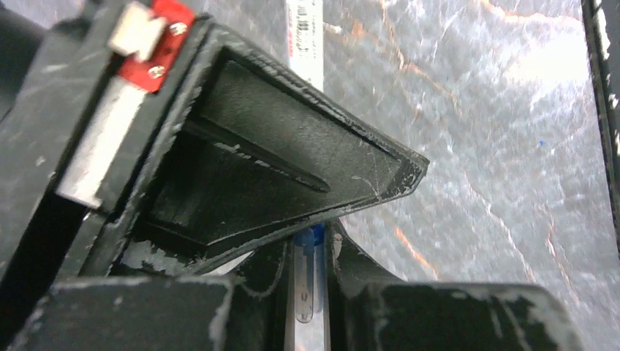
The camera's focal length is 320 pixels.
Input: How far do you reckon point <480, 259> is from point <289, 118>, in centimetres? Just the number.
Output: 27.7
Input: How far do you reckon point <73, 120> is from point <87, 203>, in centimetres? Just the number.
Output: 2.0
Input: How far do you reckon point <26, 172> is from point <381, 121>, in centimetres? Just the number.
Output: 24.3
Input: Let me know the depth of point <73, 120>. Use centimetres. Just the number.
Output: 6.4
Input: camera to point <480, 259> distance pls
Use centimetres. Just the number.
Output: 29.6
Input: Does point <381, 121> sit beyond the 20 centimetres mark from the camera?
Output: Yes.
